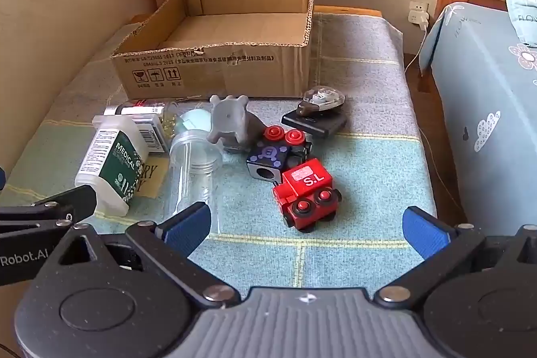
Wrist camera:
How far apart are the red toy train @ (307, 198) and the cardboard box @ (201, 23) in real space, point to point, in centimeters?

Roughly 40 cm in a straight line.

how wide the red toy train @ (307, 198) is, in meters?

The red toy train @ (307, 198): about 0.05 m.

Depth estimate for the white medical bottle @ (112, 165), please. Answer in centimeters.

The camera is 22 cm from the white medical bottle @ (112, 165).

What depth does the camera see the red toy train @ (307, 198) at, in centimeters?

Somewhere near 24 cm.

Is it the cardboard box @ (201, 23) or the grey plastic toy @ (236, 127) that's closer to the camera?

I'd say the grey plastic toy.

